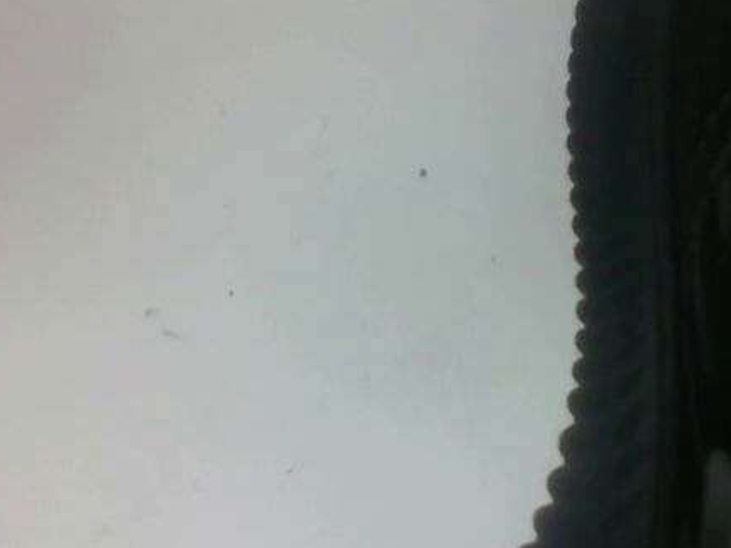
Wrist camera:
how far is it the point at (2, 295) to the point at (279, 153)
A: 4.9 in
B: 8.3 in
A
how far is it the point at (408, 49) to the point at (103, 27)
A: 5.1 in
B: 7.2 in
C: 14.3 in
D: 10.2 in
A
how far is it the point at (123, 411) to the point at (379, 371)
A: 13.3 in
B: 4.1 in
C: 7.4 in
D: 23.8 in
B
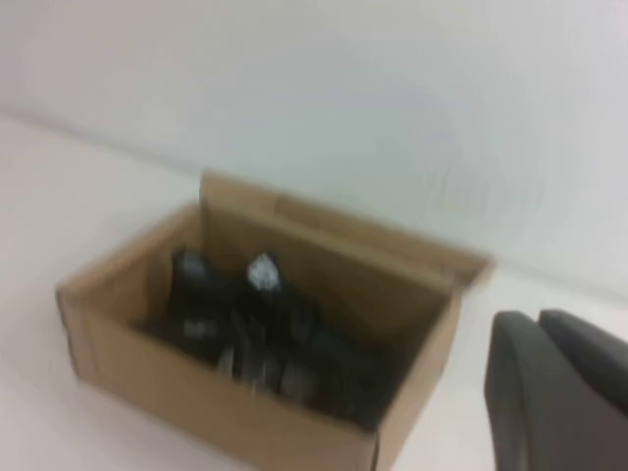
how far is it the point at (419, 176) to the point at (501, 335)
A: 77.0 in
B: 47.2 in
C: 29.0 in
C
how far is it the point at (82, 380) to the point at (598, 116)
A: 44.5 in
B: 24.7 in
B
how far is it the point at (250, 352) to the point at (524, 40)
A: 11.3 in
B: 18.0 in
B
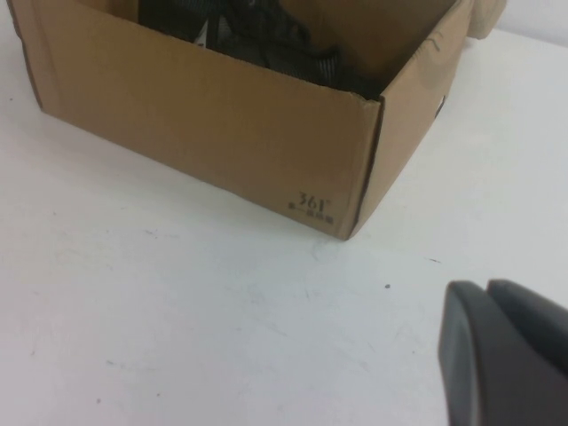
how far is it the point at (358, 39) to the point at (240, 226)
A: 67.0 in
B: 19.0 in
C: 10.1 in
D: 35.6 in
C
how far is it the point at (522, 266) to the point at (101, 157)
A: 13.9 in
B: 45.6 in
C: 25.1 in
A
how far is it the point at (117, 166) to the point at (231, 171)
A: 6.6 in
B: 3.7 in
B
